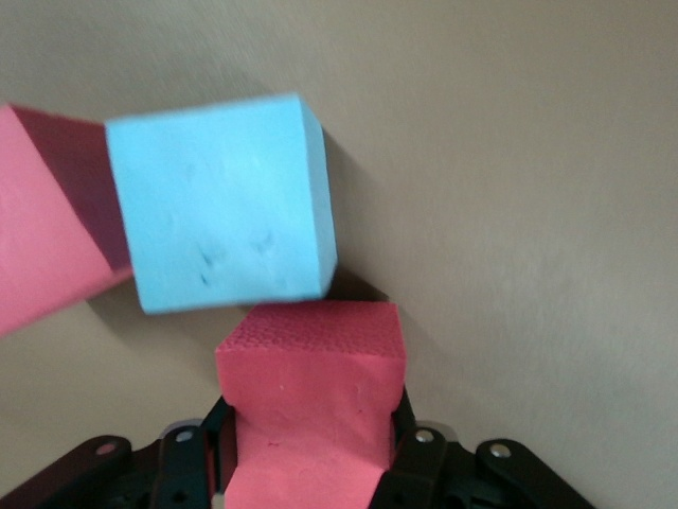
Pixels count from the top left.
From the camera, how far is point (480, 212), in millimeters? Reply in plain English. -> Close to 179 mm.
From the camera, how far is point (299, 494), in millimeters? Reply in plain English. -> Close to 137 mm.
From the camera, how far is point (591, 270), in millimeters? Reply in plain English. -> Close to 181 mm.
